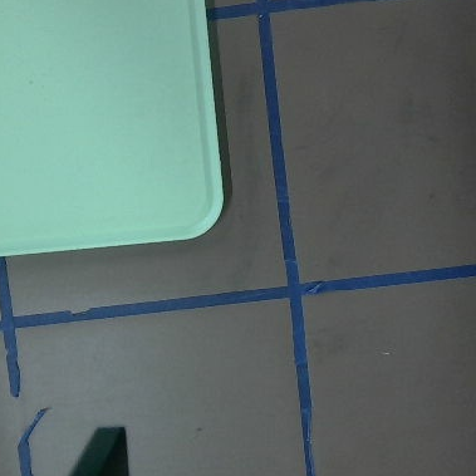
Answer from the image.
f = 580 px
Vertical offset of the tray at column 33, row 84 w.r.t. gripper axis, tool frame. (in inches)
up by 5.6
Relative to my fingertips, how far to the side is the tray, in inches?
left by 8.0
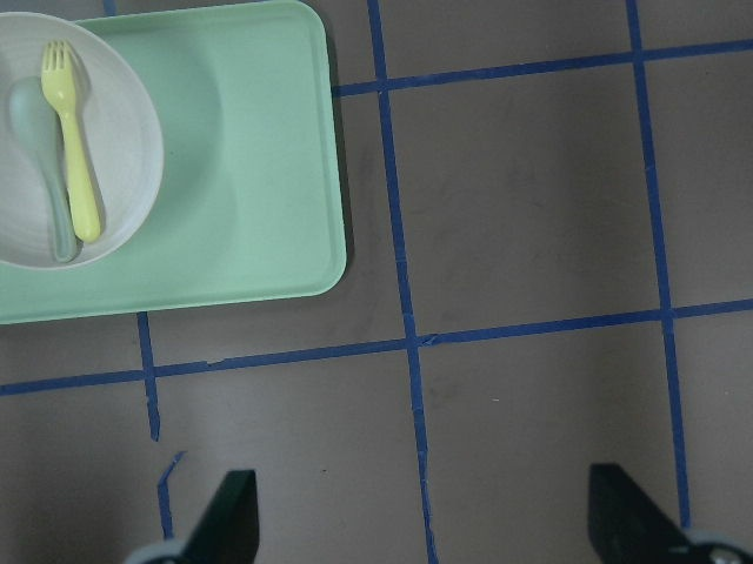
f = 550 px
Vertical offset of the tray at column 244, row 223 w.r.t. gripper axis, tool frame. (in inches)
up by 3.0
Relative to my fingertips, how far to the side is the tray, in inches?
left by 5.5
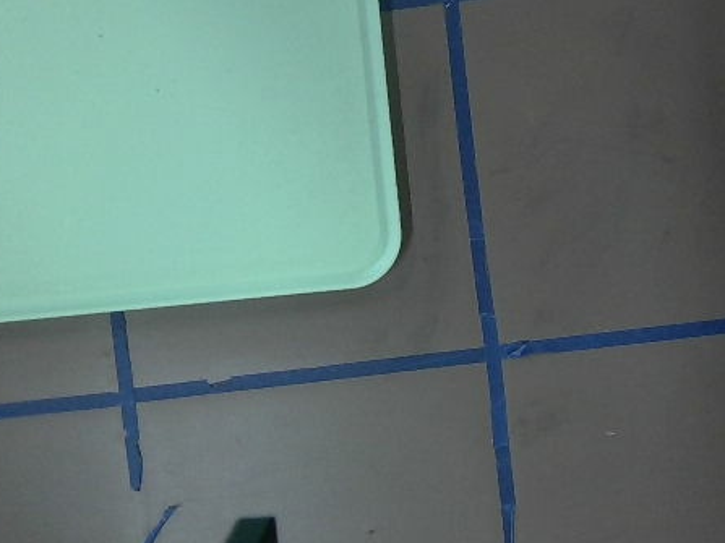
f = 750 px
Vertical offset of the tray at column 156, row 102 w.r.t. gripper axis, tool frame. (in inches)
up by 4.9
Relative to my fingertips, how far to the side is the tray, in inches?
left by 8.1
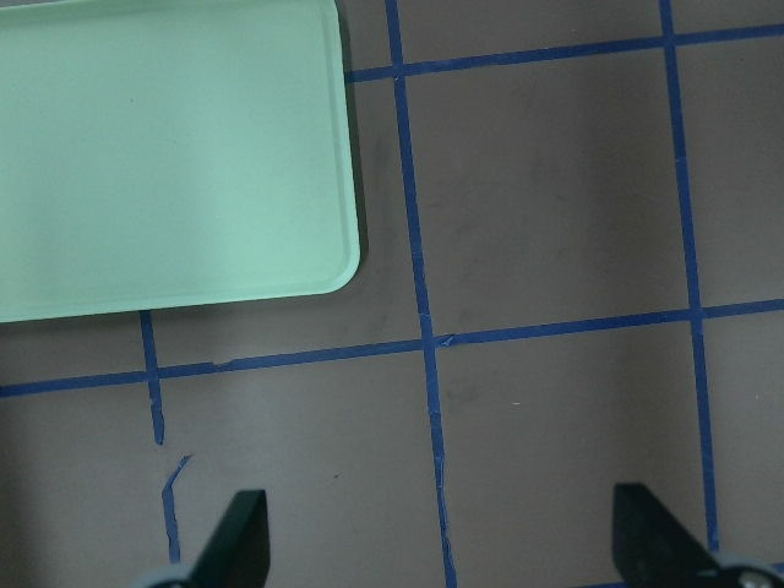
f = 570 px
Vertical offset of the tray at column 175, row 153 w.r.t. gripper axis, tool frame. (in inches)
up by 5.7
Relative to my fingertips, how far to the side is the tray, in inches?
left by 8.1
